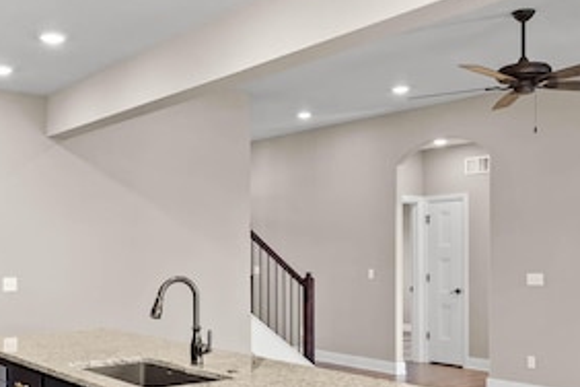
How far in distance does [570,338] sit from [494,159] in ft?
5.91

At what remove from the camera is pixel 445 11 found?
3.18 meters

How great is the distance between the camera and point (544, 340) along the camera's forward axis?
7.05 m

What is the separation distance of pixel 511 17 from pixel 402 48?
827mm

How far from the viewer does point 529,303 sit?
7189 mm

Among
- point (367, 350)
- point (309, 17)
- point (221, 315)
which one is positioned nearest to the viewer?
point (309, 17)

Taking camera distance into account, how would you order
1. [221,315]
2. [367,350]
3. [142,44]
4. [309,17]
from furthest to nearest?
1. [367,350]
2. [221,315]
3. [142,44]
4. [309,17]

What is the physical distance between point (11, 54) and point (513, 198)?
15.7ft

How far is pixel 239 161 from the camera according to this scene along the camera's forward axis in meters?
7.17

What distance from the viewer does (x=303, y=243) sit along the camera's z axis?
9481 millimetres

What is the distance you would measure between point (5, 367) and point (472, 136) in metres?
5.49

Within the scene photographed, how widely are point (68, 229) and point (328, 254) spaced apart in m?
3.90

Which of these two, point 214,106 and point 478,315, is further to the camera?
point 478,315

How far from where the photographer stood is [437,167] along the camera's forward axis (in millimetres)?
9605

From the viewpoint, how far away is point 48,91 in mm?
5867

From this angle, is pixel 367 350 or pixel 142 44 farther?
pixel 367 350

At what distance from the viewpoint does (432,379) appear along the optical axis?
26.1 feet

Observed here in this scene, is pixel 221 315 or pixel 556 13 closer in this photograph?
pixel 556 13

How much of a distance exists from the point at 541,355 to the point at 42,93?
498 centimetres

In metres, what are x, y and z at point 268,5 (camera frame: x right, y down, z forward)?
(-0.12, -0.95, 3.88)

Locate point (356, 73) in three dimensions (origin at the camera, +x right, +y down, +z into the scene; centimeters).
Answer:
(53, -99, 647)

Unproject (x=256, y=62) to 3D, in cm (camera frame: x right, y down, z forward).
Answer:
(-19, -67, 394)

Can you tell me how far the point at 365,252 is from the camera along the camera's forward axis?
8744mm
